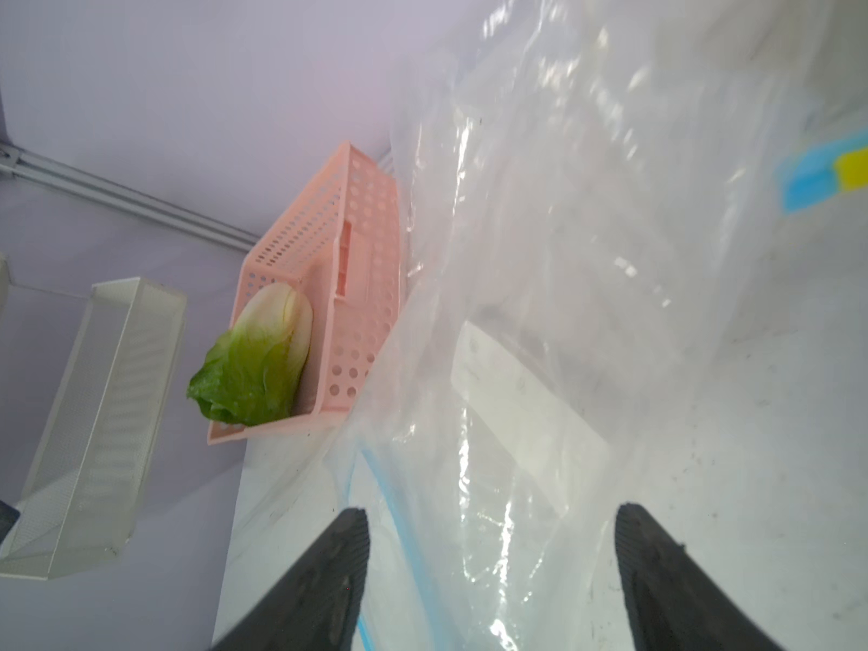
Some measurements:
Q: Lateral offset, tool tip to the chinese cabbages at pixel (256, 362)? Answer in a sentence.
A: The lateral move that lines the hand up with the chinese cabbages at pixel (256, 362) is 28.4 centimeters to the left.
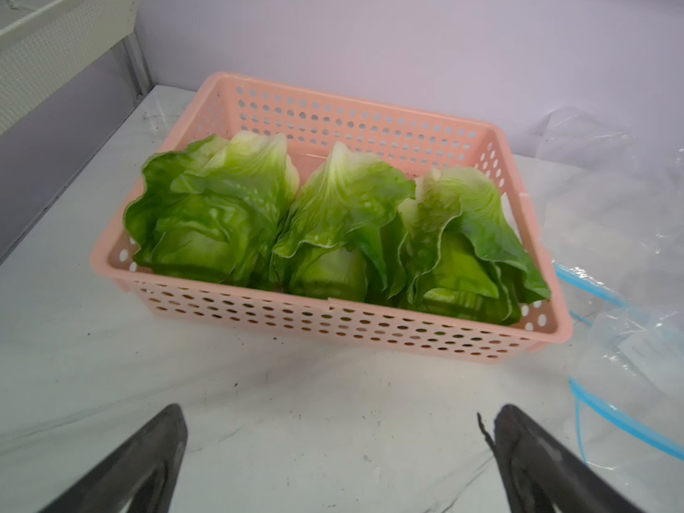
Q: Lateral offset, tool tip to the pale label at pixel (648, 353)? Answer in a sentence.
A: The lateral move that lines the hand up with the pale label at pixel (648, 353) is 30.8 centimeters to the right.
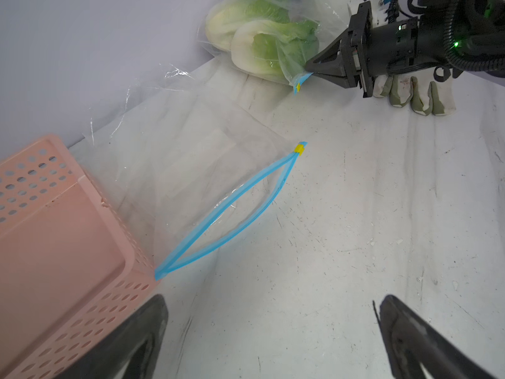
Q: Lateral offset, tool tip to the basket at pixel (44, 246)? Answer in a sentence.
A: The lateral move that lines the hand up with the basket at pixel (44, 246) is 34.0 centimeters to the left.
